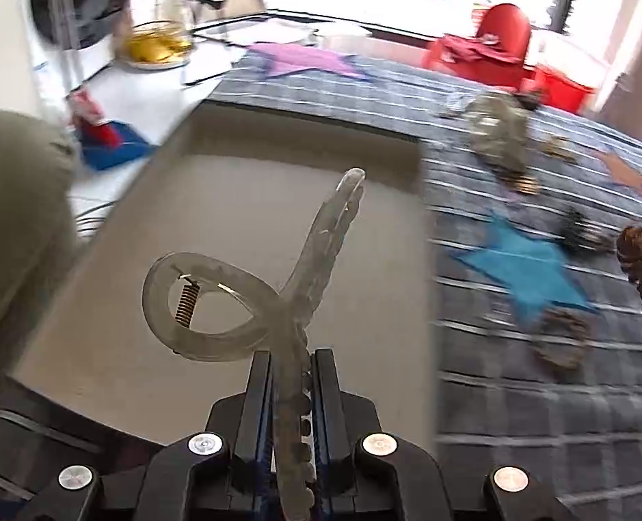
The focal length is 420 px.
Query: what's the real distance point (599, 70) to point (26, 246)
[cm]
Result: About 230 cm apart.
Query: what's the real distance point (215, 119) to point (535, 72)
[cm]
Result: About 199 cm apart.
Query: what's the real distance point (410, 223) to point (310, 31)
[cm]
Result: About 153 cm apart.
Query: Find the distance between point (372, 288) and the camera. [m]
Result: Point (372, 288) sits about 0.28 m away.
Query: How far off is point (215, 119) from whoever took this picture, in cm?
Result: It's 36 cm away.
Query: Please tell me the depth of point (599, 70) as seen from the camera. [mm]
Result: That's 1608 mm.
